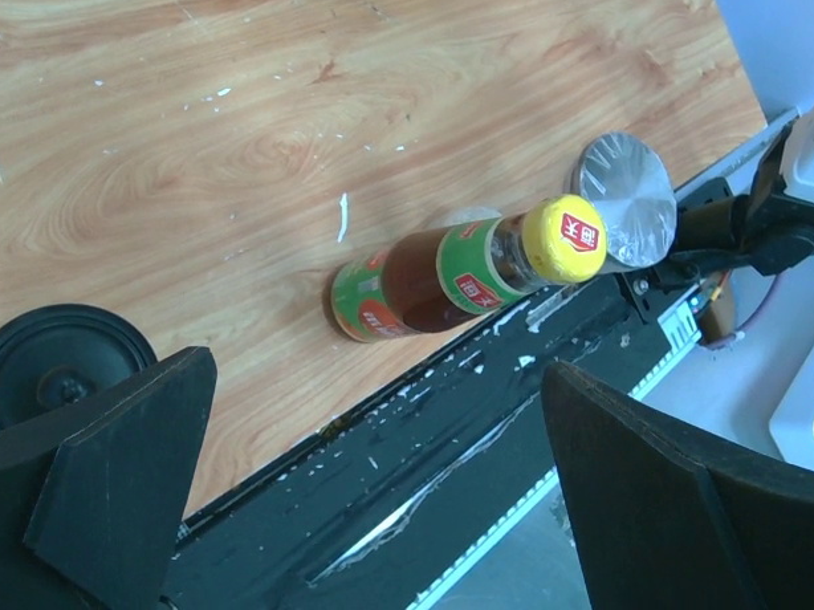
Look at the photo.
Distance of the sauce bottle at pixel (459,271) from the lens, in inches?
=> 9.6 inches
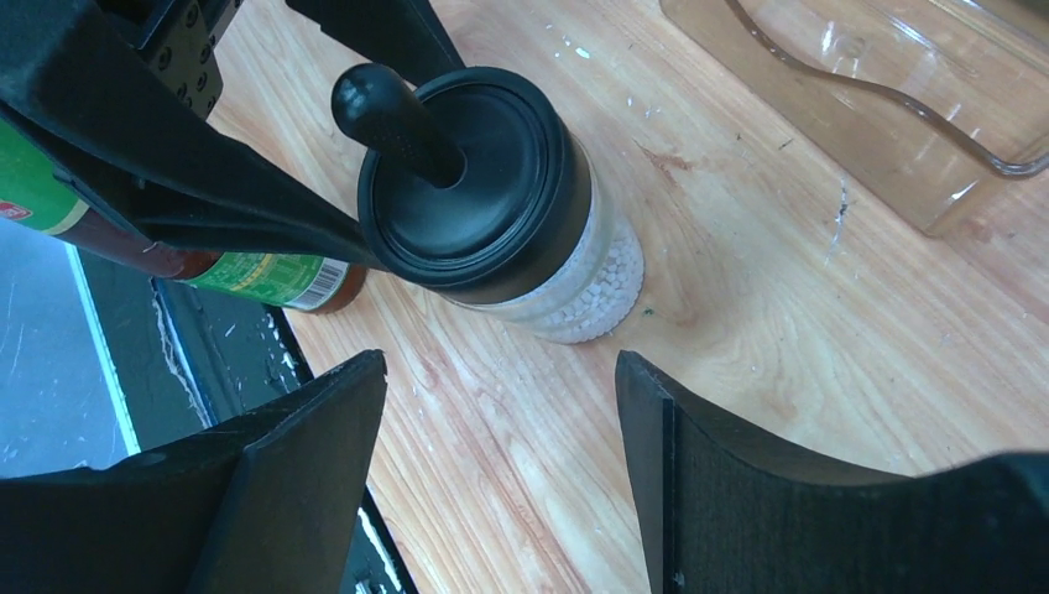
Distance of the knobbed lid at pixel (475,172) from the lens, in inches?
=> 5.3 inches
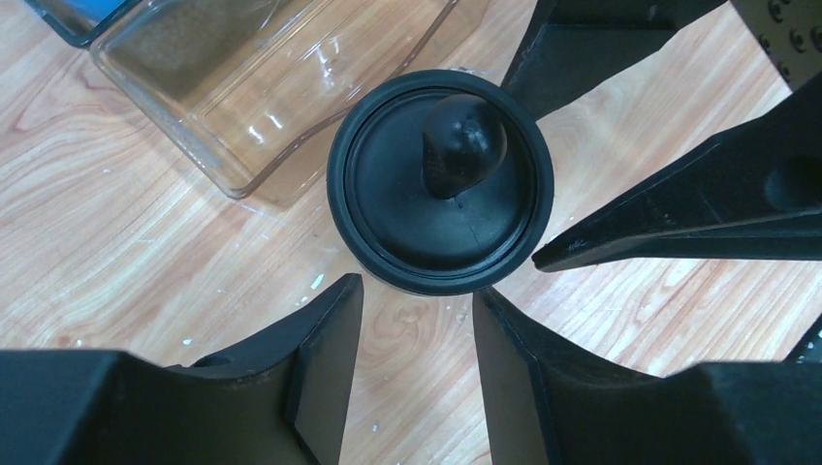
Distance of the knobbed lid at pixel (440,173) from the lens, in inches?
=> 3.4 inches
